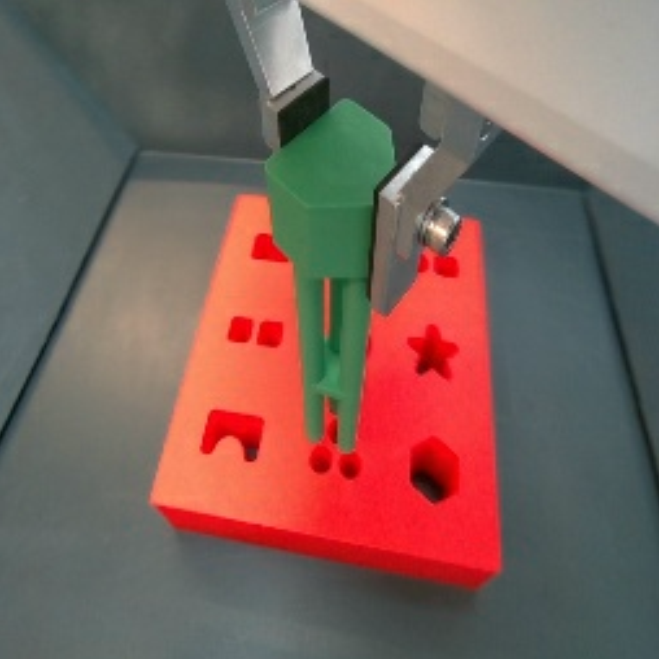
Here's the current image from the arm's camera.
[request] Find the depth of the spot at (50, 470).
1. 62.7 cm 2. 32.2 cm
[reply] 2.
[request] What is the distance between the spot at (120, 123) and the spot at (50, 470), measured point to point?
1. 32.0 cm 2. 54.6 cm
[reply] 1.
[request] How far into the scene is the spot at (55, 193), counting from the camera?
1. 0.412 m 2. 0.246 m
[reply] 1.
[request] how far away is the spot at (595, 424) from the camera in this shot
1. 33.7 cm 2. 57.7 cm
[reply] 1.
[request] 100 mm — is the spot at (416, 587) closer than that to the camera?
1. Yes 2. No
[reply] 2.
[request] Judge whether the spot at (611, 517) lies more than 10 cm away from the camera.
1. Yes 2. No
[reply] 1.
